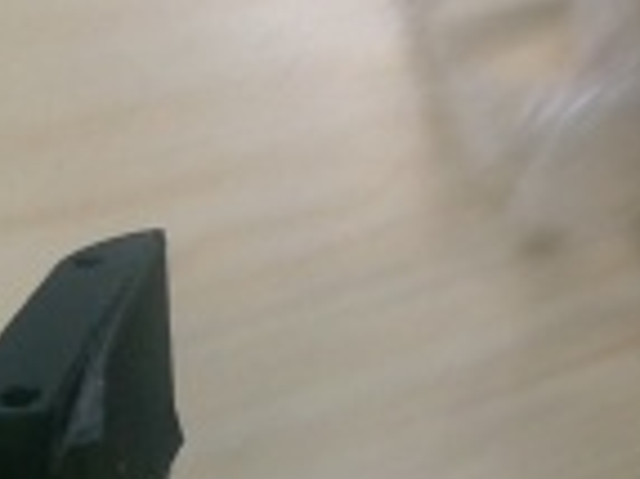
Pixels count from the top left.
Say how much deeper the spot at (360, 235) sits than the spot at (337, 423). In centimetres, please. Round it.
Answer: The gap is 3 centimeters.
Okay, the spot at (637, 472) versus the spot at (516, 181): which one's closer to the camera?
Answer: The spot at (637, 472) sits closer.
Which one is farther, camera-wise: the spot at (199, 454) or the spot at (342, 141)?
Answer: I think the spot at (342, 141).
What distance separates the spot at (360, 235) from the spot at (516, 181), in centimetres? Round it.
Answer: Around 4 centimeters, point to point.
